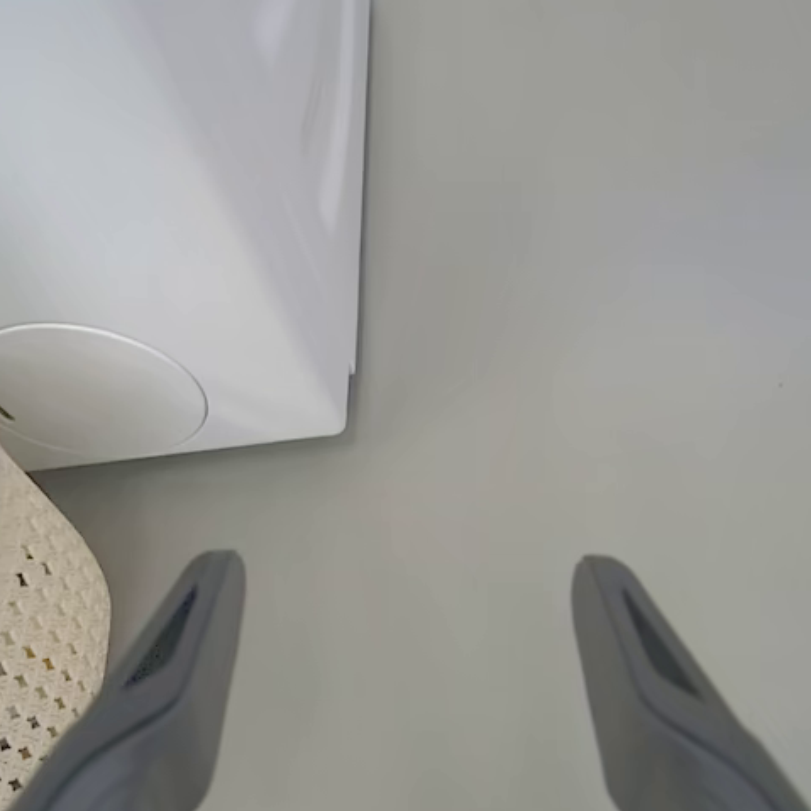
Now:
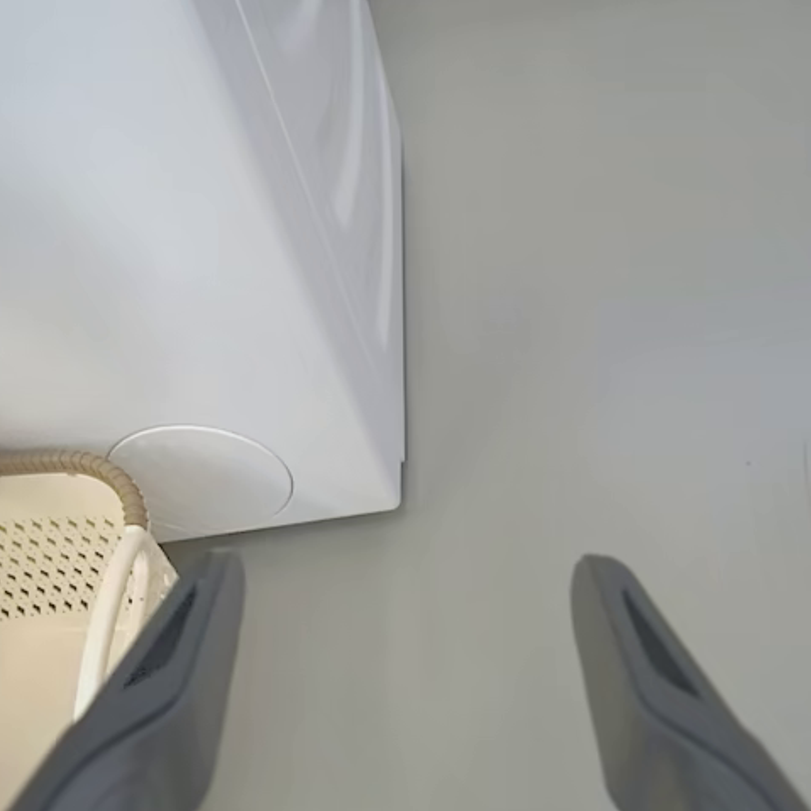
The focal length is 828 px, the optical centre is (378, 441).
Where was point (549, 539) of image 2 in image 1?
[530, 482]
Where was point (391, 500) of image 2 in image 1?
[335, 423]
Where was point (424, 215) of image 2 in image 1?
[394, 66]
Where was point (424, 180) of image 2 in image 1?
[396, 22]
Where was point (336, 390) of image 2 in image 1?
[251, 280]
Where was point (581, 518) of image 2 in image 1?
[572, 452]
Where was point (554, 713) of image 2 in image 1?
[527, 701]
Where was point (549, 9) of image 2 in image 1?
out of view
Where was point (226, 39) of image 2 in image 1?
out of view
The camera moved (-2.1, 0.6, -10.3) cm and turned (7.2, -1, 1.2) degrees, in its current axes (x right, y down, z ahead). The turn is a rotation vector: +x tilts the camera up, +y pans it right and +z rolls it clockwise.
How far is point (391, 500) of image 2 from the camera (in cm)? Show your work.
Match in image 1: (335, 423)
Lens distortion: small
With the camera's turn undone = (335, 423) rotated by (-7.2, 1, -1.2) degrees = (350, 528)
Shift in x = 350 - 391 = -41 px
Pixels from centre = 350 - 378 = -28 px
Depth = (focal length · move right - pixels from centre · move ahead) / shift = (828 · (-2.1) - (-28) · (-10.3)) / (-41) = (-1738.8 - 288.4) / (-41) = -2027.2 / (-41) = 49.4 cm
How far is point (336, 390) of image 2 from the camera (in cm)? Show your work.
Match in image 1: (251, 280)
Lens distortion: small
With the camera's turn undone = (251, 280) rotated by (-7.2, 1, -1.2) degrees = (265, 389)
Shift in x = 265 - 336 = -71 px
Pixels from centre = 265 - 378 = -113 px
Depth = (focal length · move right - pixels from centre · move ahead) / shift = (828 · (-2.1) - (-113) · (-10.3)) / (-71) = (-1738.8 - 1163.9) / (-71) = -2902.7 / (-71) = 40.9 cm
